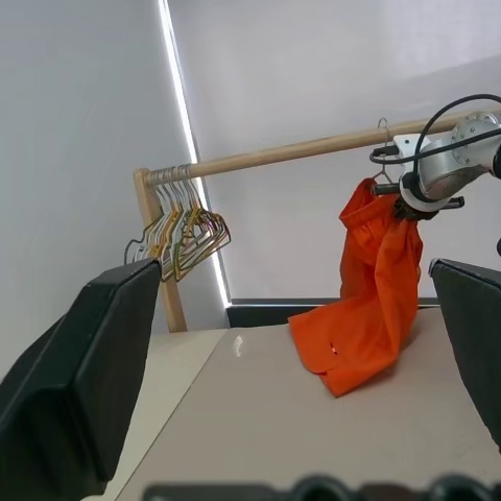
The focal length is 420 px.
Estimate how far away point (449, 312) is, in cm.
9.9
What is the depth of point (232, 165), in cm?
79.5
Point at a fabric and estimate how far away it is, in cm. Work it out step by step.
Location: (352, 338)
Edges: (322, 381), (401, 220)
Size in pixels = √((401 − 322)² + (381 − 220)²) = 179 px
True size ≈ 25.1 cm
Depth = focal length × true size / size in pixels = 420 × 25.1 / 179 = 58.9 cm
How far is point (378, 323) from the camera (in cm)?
64.7
